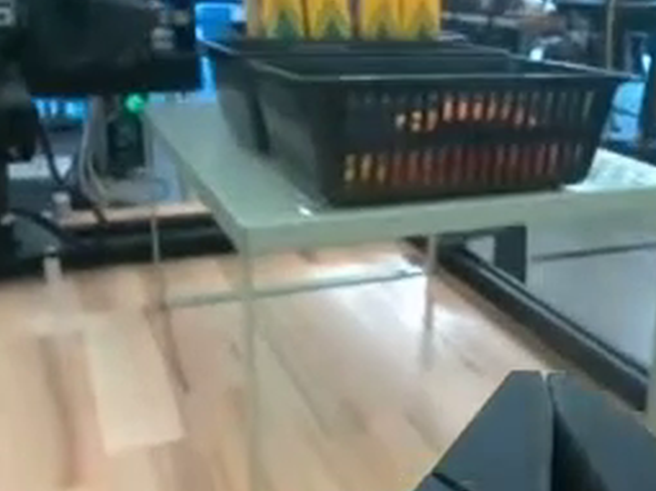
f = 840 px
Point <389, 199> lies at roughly 35.4 cm from the camera.
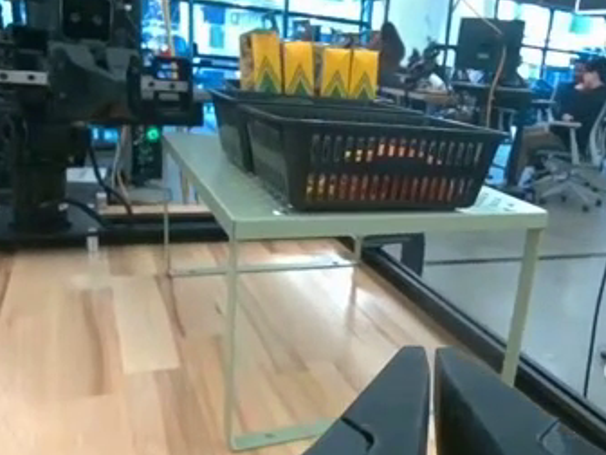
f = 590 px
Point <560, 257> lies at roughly 367.6 cm from the camera.
